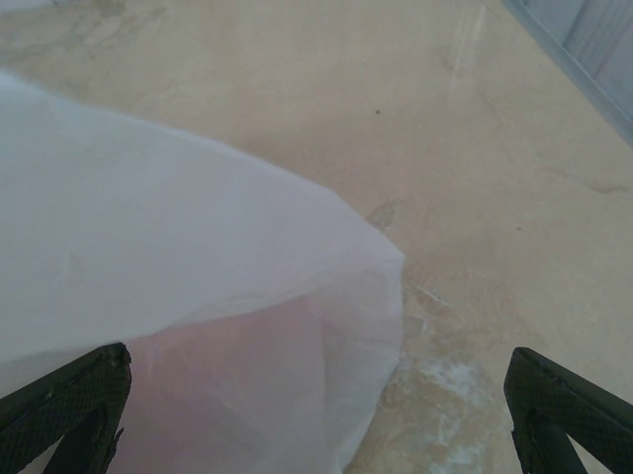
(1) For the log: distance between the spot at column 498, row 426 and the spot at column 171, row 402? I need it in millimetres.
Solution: About 144 mm
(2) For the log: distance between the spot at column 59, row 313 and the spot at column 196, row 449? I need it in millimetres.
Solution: About 103 mm
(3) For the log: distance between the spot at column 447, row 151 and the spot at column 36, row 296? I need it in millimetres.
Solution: About 250 mm
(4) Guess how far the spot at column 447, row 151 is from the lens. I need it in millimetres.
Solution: About 242 mm
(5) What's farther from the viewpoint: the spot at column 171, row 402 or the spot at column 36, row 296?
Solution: The spot at column 36, row 296
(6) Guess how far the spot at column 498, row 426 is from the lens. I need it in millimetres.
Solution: About 163 mm
